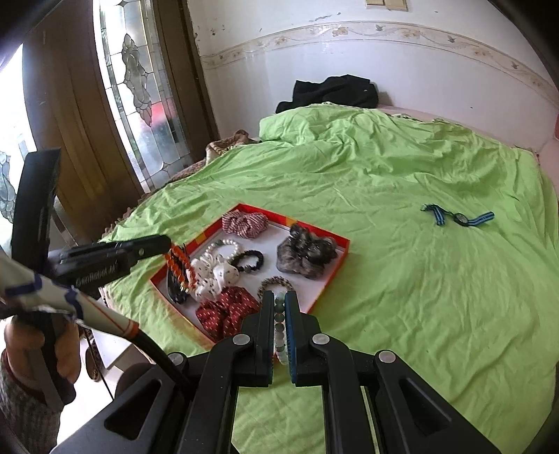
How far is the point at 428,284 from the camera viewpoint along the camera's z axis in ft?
0.965

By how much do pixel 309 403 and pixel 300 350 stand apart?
0.659 feet

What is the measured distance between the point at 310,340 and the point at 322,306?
240 millimetres

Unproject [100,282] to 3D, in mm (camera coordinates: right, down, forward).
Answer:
(-108, 26, 99)

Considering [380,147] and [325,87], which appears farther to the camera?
[325,87]

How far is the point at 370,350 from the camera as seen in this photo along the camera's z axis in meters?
0.240

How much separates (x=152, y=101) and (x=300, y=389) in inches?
50.59

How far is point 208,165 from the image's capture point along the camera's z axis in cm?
70.8

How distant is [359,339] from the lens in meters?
0.257

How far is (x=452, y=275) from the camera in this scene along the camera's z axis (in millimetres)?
293

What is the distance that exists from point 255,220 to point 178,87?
106.6 centimetres

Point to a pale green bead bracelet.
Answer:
[281, 329]

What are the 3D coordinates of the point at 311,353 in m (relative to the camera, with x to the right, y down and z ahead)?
(0.014, 0.043, 0.073)

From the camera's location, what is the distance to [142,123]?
2.719 ft

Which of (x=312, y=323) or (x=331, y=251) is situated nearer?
(x=312, y=323)

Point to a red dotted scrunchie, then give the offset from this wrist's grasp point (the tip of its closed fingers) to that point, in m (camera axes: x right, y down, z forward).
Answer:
(229,309), offset (-0.065, 0.057, 0.150)

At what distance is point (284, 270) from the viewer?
34.9 cm

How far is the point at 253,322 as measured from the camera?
0.309 ft
